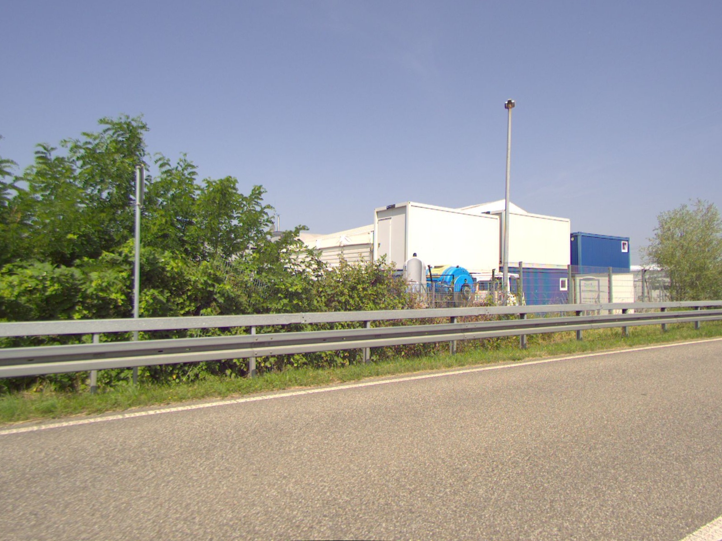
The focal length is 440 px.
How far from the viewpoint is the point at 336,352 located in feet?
29.9

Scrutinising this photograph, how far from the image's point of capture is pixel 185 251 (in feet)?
27.9

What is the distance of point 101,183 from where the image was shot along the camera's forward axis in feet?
24.2

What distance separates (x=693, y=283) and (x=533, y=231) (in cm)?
785

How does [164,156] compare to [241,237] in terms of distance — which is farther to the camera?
[241,237]

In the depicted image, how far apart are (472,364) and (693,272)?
628 inches

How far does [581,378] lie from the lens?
647 cm

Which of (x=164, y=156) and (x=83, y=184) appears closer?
(x=83, y=184)

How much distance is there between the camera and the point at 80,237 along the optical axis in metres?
7.29

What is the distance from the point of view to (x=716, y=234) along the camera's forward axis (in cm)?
1955

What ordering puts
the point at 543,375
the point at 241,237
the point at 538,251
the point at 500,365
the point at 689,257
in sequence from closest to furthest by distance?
1. the point at 543,375
2. the point at 500,365
3. the point at 241,237
4. the point at 689,257
5. the point at 538,251

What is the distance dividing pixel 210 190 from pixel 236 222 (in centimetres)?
145

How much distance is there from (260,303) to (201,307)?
1176 millimetres

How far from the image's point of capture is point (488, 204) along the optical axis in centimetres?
2647

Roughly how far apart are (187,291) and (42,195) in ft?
9.13

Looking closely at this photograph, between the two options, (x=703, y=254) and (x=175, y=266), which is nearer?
(x=175, y=266)

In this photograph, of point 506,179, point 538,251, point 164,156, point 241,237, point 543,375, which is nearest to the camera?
point 543,375

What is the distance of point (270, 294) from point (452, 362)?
3.44m

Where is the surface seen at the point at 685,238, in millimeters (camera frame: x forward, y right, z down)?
(18060, 12749, -1198)

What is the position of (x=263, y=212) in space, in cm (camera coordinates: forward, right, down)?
(873, -194, -111)

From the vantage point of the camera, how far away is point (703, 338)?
1128 cm

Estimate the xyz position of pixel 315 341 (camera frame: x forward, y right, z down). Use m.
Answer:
(6.57, -0.68, 1.02)

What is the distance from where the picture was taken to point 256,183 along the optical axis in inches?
406
